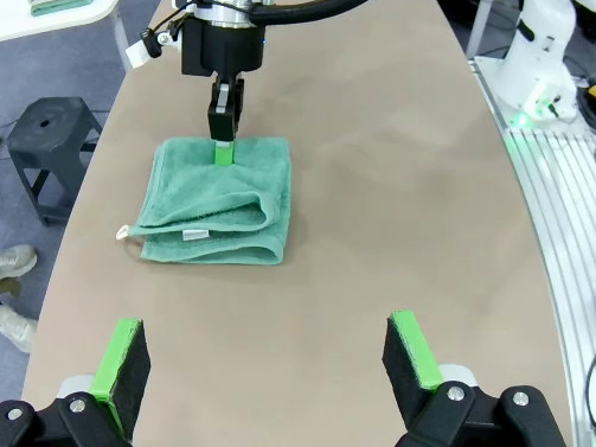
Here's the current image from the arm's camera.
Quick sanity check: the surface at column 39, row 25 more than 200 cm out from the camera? No.
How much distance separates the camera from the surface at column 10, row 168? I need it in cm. About 170.5 cm.
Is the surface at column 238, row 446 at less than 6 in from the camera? No.
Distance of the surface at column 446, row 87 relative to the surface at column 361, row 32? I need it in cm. About 19.7 cm apart.
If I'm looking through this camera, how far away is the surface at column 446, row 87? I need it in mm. It's about 653 mm away.
